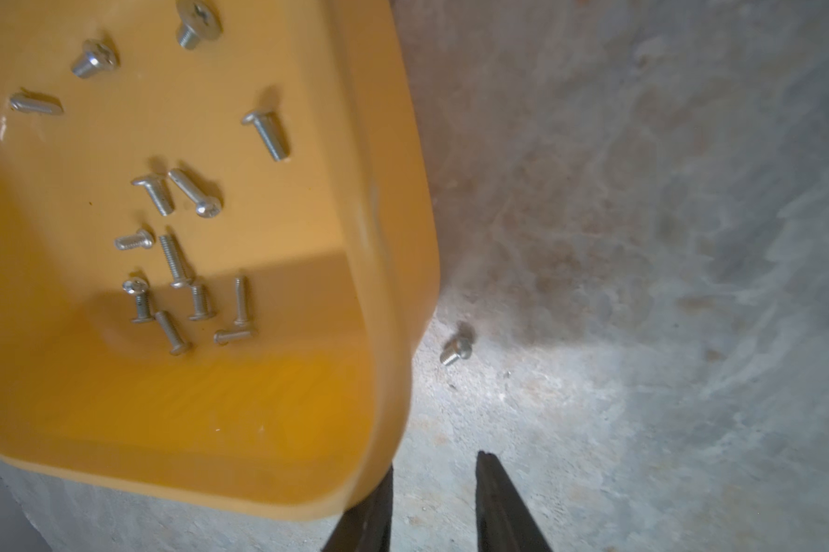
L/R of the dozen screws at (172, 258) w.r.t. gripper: left
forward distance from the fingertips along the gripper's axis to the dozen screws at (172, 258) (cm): 8
